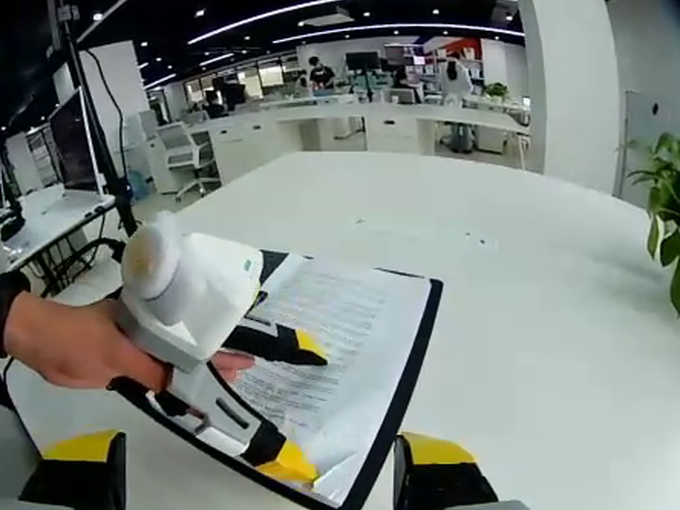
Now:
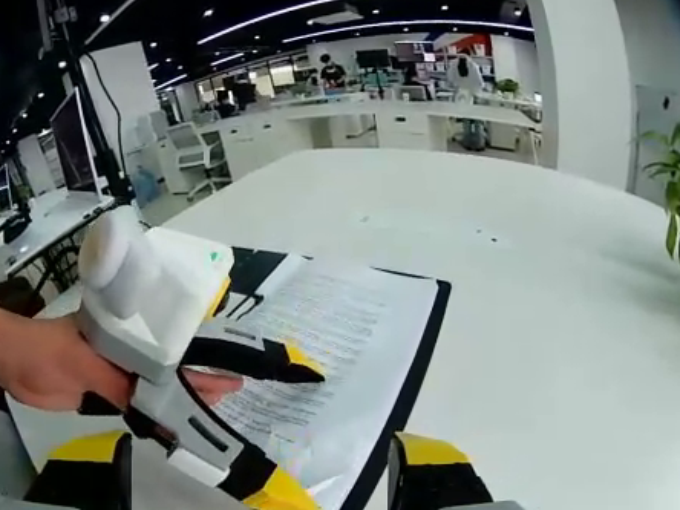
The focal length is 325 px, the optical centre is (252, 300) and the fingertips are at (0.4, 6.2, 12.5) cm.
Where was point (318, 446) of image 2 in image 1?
[329, 429]
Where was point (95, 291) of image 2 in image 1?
[144, 299]
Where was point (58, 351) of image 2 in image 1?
[95, 341]
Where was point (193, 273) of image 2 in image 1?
[232, 282]
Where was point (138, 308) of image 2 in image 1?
[183, 317]
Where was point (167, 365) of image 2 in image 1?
[202, 359]
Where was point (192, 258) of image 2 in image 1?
[229, 267]
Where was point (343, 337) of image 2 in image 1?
[346, 330]
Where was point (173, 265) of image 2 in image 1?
[215, 275]
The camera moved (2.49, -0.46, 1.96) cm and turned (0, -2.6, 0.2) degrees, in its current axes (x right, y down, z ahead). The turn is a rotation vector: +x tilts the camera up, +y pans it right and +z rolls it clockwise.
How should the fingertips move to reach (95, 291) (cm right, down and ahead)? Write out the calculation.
Same point in image 1: (144, 299)
Lens distortion: too large to triangulate
Estimated depth ≈ 13.8 cm
Right of the camera ≈ -7.3 cm
Down from the camera ≈ -0.4 cm
Offset = (right, down, depth) - fingertips = (-7.3, -0.4, 13.8) - (0.4, 6.2, 12.5) = (-7.7, -6.6, 1.3) cm
Between the fingers? no
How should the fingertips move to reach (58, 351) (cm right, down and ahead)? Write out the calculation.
Same point in image 1: (95, 341)
Lens distortion: too large to triangulate
Estimated depth ≈ 16.0 cm
Right of the camera ≈ -11.1 cm
Down from the camera ≈ 2.9 cm
Offset = (right, down, depth) - fingertips = (-11.1, 2.9, 16.0) - (0.4, 6.2, 12.5) = (-11.5, -3.3, 3.5) cm
Between the fingers? no
